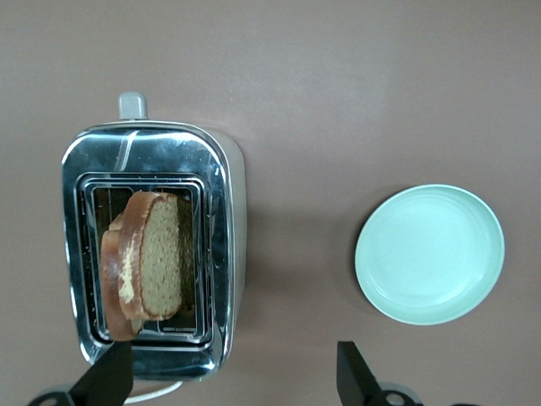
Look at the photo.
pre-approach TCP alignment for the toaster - left 11 cm / up 10 cm
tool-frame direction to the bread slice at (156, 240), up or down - up
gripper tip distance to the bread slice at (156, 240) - 14 cm
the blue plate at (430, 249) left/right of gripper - right
